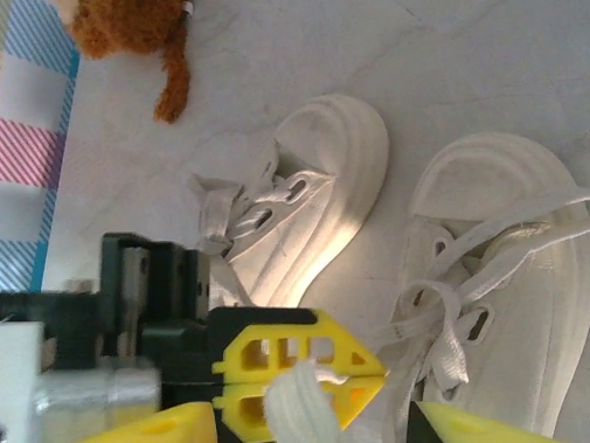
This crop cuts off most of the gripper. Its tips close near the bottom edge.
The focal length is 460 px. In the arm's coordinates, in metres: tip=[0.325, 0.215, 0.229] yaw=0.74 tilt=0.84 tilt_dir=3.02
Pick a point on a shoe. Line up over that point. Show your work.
Shoe: at (485, 338)
Spot straight below the gripper: (507, 360)
Gap right in the picture ≈ -0.009 m
Gap up in the picture ≈ 0.011 m
Picture right, in the arm's axes = (cos(yaw), sin(yaw)) = (cos(0.74), sin(0.74)) = (0.738, 0.674)
Picture up, in the arm's axes = (-sin(yaw), cos(yaw)) = (-0.674, 0.738)
Move = gap right · picture right + gap up · picture up = -0.009 · (0.738, 0.674) + 0.011 · (-0.674, 0.738) = (-0.014, 0.002) m
Target = tip + move = (0.325, 0.215) + (-0.014, 0.002) = (0.311, 0.217) m
Length of the move = √((-0.014)² + 0.002²) = 0.014 m
Lined up before moving (within 0.02 m)? 0.014 < 0.02, so yes
